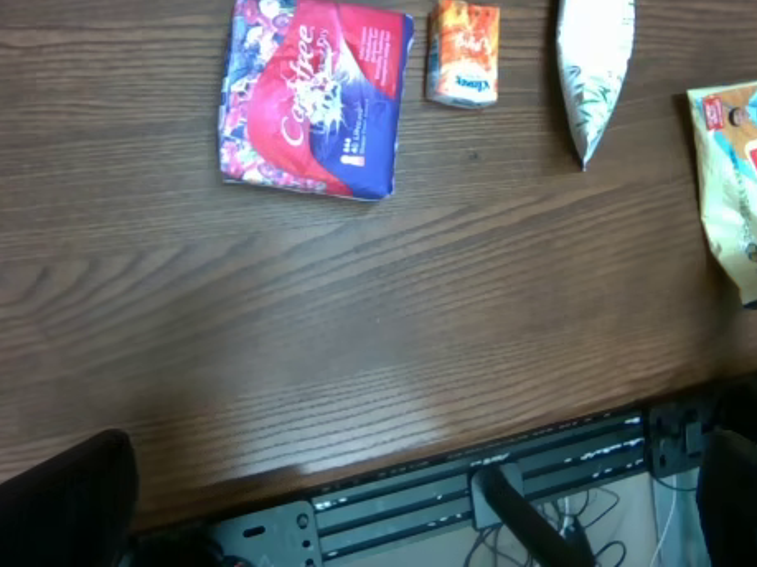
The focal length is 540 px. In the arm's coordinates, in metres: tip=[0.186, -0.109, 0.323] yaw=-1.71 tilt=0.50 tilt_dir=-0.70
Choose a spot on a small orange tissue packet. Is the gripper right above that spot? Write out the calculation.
Small orange tissue packet: at (465, 23)
Where the gripper would land: (286, 297)
Offset right in the image: about 0.133 m
Offset up in the image: about 0.213 m
Image right, in the arm's axes = (cos(yaw), sin(yaw)) = (cos(-1.71), sin(-1.71)) = (-0.139, -0.990)
Image up, in the arm's axes = (-sin(yaw), cos(yaw)) = (0.990, -0.139)
Move = offset right * image right + offset up * image up = 0.133 * (-0.139, -0.990) + 0.213 * (0.990, -0.139) = (0.192, -0.161) m
Target = tip + move = (0.186, -0.109) + (0.192, -0.161) = (0.378, -0.270) m
Length of the move = sqrt(0.192^2 + (-0.161)^2) = 0.251 m
Lined up (within 0.02 m)? 0.251 >= 0.02, so no
